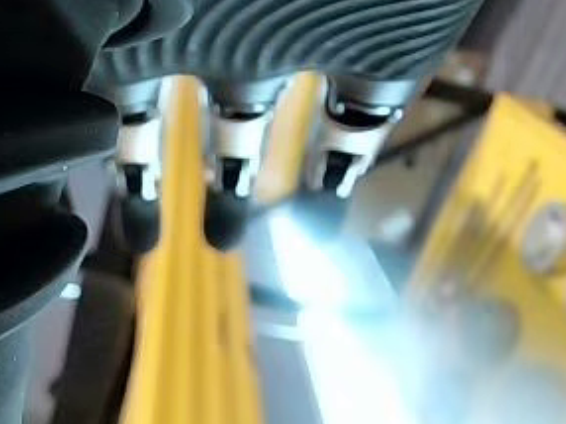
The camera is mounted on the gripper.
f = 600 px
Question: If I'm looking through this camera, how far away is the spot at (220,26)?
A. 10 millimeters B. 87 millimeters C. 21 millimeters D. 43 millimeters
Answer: B.

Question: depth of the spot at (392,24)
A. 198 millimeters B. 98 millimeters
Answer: B.

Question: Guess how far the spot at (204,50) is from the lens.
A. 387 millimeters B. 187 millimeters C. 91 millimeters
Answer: C.

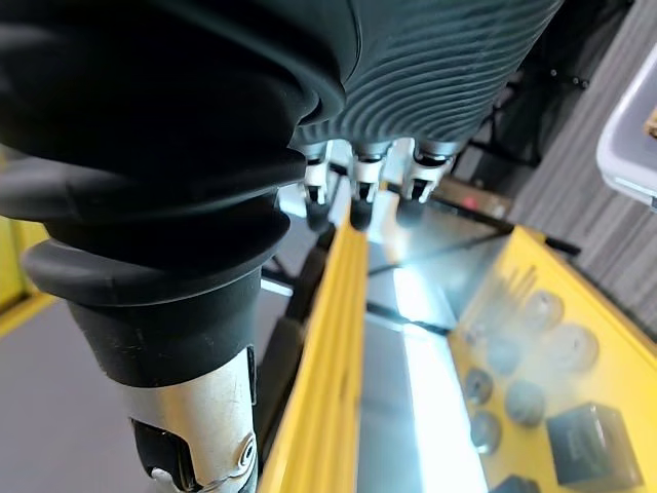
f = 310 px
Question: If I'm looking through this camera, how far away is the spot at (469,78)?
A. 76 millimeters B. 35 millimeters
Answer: A.

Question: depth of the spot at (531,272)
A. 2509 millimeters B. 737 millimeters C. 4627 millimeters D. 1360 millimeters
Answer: B.

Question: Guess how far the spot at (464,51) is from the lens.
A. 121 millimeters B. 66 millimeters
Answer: B.

